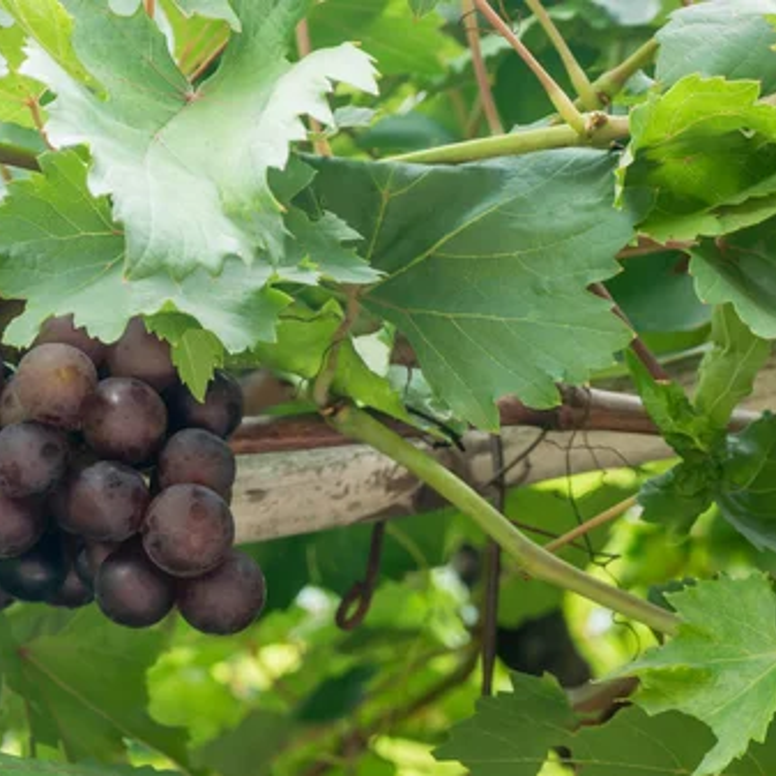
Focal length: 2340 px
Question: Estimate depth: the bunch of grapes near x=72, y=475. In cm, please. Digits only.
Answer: 57.8

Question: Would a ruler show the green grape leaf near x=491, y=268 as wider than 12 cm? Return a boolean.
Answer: false

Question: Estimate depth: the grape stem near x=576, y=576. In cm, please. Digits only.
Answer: 60.6

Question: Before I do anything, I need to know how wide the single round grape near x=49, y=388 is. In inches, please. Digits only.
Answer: 0.9

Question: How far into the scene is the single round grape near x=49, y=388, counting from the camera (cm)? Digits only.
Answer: 56.6

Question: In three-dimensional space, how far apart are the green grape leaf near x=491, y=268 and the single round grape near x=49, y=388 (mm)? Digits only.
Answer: 113

